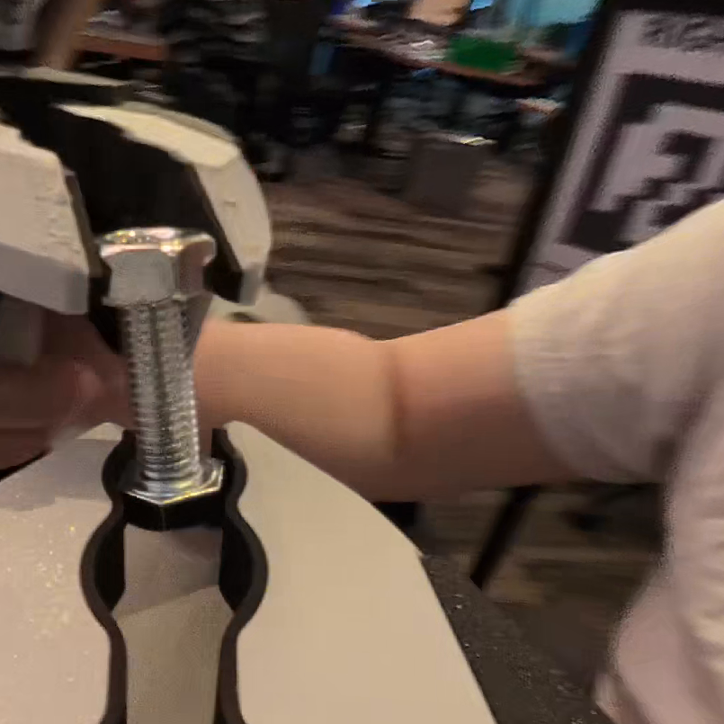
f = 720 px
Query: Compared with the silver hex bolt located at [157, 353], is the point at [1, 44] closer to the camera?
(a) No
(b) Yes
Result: (a) No
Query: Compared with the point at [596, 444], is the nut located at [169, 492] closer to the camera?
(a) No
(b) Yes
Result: (b) Yes
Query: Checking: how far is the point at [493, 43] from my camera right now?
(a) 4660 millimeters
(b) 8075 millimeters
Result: (a) 4660 millimeters
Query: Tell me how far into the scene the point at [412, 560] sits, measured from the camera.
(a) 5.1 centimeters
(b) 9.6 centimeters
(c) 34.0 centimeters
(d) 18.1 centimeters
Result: (b) 9.6 centimeters
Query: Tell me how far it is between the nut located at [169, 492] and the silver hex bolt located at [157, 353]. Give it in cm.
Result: 2.2 centimeters.
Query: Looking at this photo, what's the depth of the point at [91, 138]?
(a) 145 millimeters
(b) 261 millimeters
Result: (a) 145 millimeters
